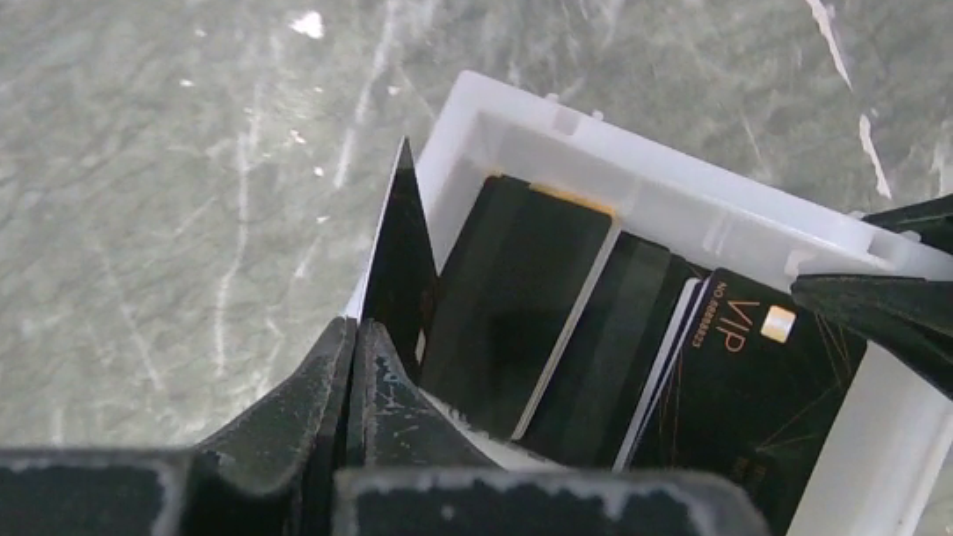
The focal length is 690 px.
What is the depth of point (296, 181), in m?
0.30
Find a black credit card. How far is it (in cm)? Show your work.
Pixel: (528, 257)
Endpoints: (456, 408), (558, 194)
Size in the image = √((558 - 456)² + (408 - 194)²) = 237 px
True size ≈ 8.4 cm
Distance from the camera = focal length · true size / size in the image = 690 · 8.4 / 237 = 24.5 cm
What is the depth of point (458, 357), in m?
0.25
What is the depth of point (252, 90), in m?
0.30
